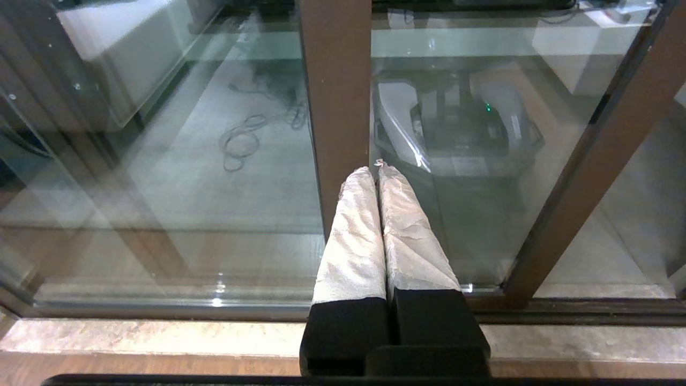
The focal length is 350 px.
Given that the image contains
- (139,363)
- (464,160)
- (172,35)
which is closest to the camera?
(172,35)

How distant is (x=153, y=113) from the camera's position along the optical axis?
1.839 ft

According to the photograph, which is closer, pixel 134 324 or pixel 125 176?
pixel 125 176

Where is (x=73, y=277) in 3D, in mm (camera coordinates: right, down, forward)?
(-781, 232, 1000)

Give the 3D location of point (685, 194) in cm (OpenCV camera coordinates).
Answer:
(68.8, -0.6, 69.2)

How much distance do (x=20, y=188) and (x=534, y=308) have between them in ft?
4.349

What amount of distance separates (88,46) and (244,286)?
710 mm

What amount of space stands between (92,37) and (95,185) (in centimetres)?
33.7

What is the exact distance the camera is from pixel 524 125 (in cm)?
57.1

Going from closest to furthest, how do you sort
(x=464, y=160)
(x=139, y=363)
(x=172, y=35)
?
(x=172, y=35) < (x=464, y=160) < (x=139, y=363)

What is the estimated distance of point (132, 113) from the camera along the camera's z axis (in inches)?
22.08

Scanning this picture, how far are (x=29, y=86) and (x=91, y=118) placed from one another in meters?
0.085

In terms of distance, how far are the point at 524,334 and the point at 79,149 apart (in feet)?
4.055

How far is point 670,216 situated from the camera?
2.399 ft

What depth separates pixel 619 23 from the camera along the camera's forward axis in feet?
1.440

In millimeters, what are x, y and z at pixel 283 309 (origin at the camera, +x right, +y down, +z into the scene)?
(-173, 327, 1020)

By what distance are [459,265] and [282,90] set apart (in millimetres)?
666

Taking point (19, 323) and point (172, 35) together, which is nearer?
point (172, 35)

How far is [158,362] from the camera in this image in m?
0.962

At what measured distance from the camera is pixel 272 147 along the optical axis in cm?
61.0

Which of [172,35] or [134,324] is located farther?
[134,324]

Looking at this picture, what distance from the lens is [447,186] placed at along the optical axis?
692mm

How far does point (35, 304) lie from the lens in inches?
40.48
